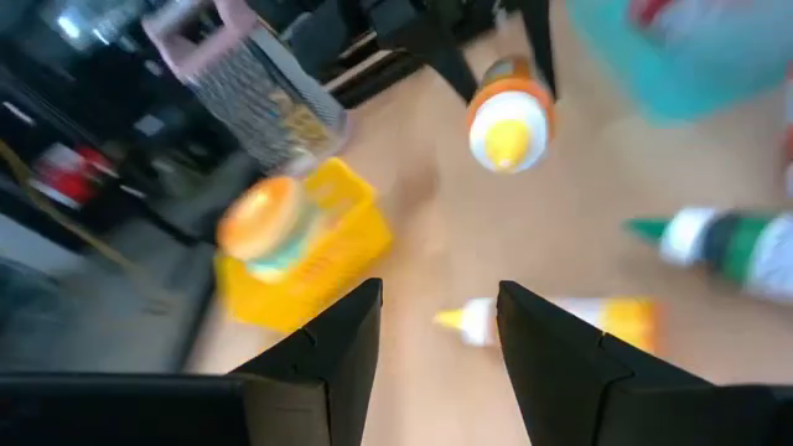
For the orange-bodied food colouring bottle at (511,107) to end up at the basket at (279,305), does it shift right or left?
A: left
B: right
A
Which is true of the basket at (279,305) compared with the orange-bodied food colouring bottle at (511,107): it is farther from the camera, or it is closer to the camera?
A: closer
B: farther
B
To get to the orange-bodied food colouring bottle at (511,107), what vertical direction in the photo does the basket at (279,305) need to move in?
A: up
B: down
A
